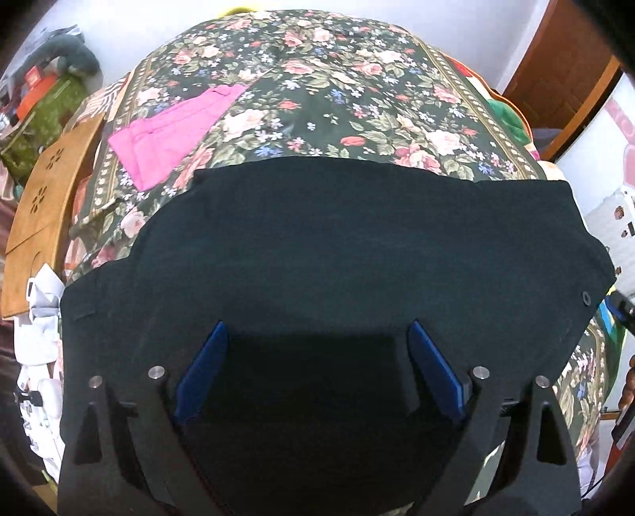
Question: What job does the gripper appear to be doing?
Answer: It seems to be handling a piece of dark cloth on a bed, probably to fold or spread it.

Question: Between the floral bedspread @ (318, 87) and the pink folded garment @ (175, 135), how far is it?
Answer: 22.3 centimetres.

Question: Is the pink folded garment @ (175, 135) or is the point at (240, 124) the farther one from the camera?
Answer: The pink folded garment @ (175, 135).

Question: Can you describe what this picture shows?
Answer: Two black gripper parts with blue pads are over a large dark cloth on a floral-covered bed, with a smaller pink cloth beyond it and assorted household items around the edges.

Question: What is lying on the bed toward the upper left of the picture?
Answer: A piece of pink cloth is lying there.

